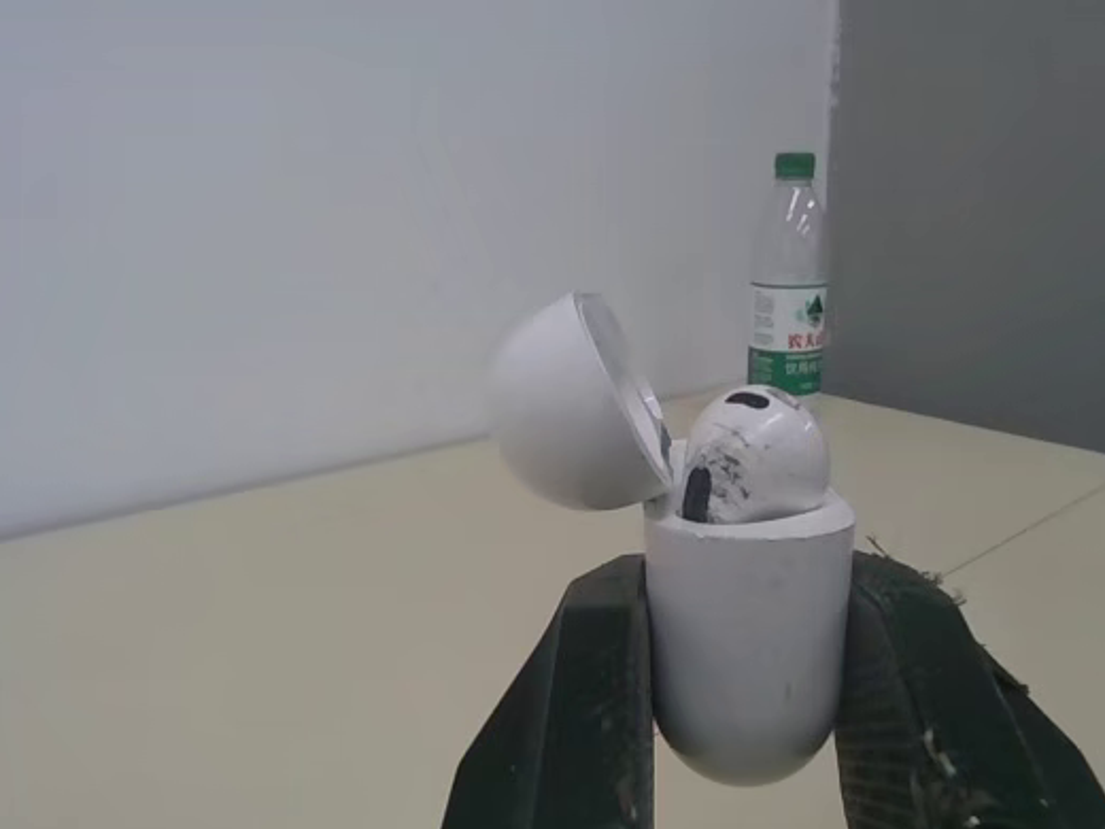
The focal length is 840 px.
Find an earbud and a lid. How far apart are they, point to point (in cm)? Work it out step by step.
Earbud: at (757, 458), depth ≈ 7.7 cm
Lid: at (576, 426), depth ≈ 7.6 cm
Offset across the image ≈ 1.7 cm
Depth offset = 7.7 - 7.6 = 0.1 cm
Distance = √(offset across the image² + depth offset²) = √(1.7² + 0.1²) = 1.7 cm
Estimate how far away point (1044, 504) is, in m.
0.579
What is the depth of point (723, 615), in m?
0.077
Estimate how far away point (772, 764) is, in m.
0.081
